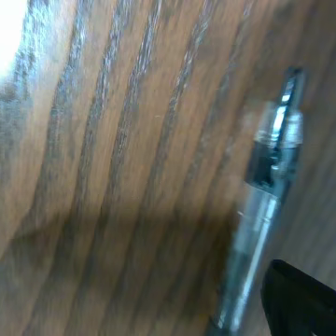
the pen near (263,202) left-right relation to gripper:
Right.
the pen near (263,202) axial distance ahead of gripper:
1 centimeter.
